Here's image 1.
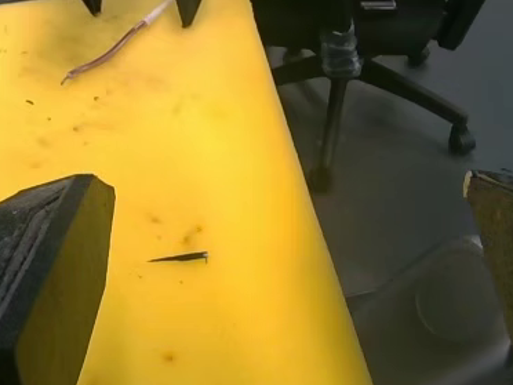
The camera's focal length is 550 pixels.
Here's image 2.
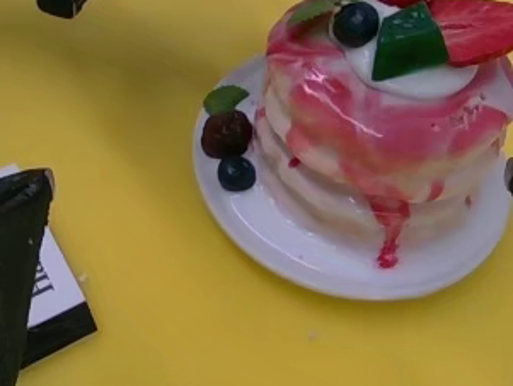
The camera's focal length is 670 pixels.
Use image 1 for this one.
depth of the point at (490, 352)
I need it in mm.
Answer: 337
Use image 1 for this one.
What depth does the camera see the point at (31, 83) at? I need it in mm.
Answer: 276
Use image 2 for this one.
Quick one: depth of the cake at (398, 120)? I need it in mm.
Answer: 199
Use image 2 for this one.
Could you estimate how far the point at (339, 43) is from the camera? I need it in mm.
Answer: 208
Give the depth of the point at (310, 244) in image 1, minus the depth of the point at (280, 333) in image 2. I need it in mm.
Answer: -31
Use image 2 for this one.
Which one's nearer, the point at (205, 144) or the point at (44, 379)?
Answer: point at (44, 379)
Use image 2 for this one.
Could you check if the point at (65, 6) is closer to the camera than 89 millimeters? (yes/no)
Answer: no
